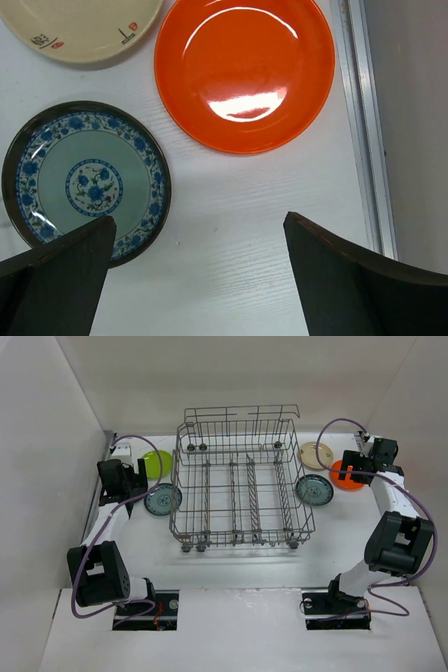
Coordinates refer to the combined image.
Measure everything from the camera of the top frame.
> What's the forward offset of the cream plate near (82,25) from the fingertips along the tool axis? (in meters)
around 0.190 meters
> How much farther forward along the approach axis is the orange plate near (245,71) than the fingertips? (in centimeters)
around 16.1 centimeters
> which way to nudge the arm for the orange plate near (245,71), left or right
right
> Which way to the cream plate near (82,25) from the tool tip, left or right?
left
